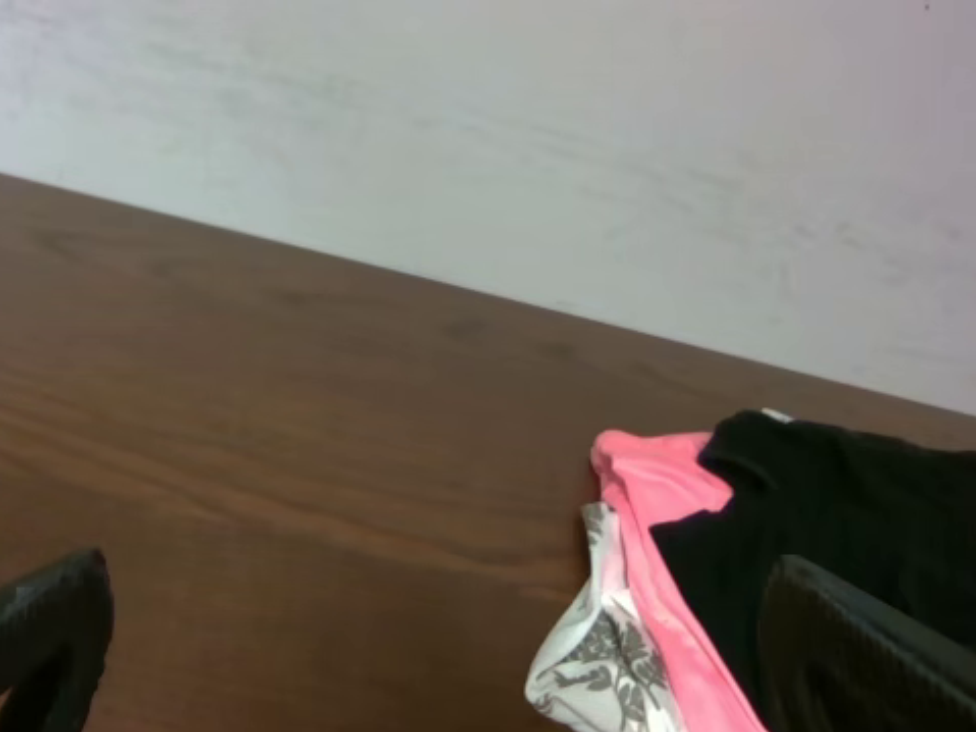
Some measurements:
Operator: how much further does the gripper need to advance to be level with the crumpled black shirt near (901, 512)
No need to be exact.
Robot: Looks like 228 mm.
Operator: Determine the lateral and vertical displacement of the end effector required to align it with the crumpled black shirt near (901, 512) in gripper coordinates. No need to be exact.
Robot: In the gripper's frame, pointing the fingers straight at the crumpled black shirt near (901, 512) calls for a shift of 257 mm right and 156 mm down.
